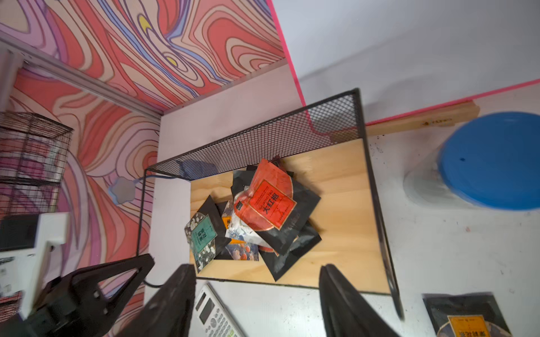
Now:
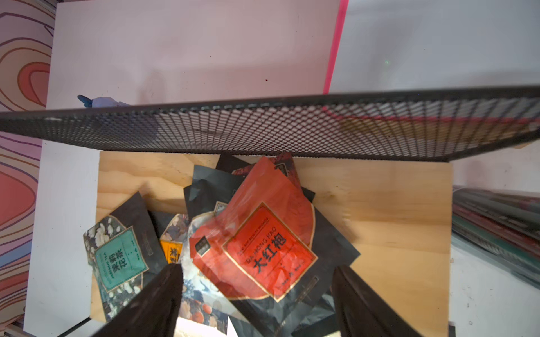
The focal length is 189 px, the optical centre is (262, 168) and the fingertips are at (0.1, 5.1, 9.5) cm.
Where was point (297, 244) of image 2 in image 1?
[285, 197]
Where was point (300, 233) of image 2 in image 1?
[285, 191]
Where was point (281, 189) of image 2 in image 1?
[273, 171]
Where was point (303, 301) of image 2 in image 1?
[293, 228]
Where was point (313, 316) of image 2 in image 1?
[302, 240]
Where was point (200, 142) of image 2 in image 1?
[235, 160]
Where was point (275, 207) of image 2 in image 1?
[270, 180]
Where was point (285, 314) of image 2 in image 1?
[284, 236]
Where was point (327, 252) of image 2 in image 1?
[301, 199]
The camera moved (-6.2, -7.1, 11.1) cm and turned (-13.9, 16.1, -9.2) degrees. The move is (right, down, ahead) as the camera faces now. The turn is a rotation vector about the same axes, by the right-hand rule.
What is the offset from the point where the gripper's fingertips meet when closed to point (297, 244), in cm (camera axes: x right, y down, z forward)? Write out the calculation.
Match in image 1: (285, 197)
Lens distortion: small
Corrected for the turn = (285, 197) rotated by (13.9, -16.1, 9.2) degrees = (230, 150)
Shift in y = 150 - 244 = -94 px
Pixels from centre = 150 - 168 = -18 px
Depth = (focal length * move down - pixels from centre * move ahead) / shift = (189 * (-7.1) - (-18) * 11.1) / (-94) = (-1341.9 - (-199.8)) / (-94) = -1142.1 / (-94) = 12.1 cm
Right of the camera: about 2.2 cm
Down from the camera: about 4.6 cm
Offset = (right, down, depth) - fingertips = (2.2, 4.6, 12.1) - (0.1, 5.1, 9.5) = (2.1, -0.5, 2.6) cm
If I closed now, would that point be between the fingertips? no
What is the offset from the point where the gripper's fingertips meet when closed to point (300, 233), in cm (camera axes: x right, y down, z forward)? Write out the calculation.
Match in image 1: (285, 191)
Lens distortion: small
Corrected for the turn = (285, 191) rotated by (13.9, -16.1, 9.2) degrees = (231, 144)
Shift in y = 144 - 233 = -89 px
Pixels from centre = 144 - 168 = -24 px
Depth = (focal length * move down - pixels from centre * move ahead) / shift = (189 * (-7.1) - (-24) * 11.1) / (-89) = (-1341.9 - (-266.4)) / (-89) = -1075.5 / (-89) = 12.1 cm
Right of the camera: about 2.4 cm
Down from the camera: about 3.9 cm
Offset = (right, down, depth) - fingertips = (2.4, 3.9, 12.1) - (0.1, 5.1, 9.5) = (2.3, -1.2, 2.6) cm
If I closed now, would that point be between the fingertips? no
